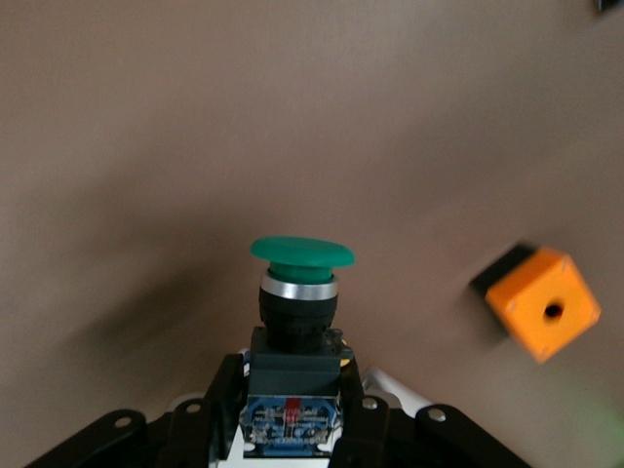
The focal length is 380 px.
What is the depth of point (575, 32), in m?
0.352
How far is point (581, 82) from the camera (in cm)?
36.4
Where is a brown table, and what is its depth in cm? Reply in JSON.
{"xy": [243, 117], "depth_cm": 32.7}
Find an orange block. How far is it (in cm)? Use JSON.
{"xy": [544, 305], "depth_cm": 34.6}
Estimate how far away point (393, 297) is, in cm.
39.0
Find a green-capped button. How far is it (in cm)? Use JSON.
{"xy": [297, 322], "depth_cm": 12.7}
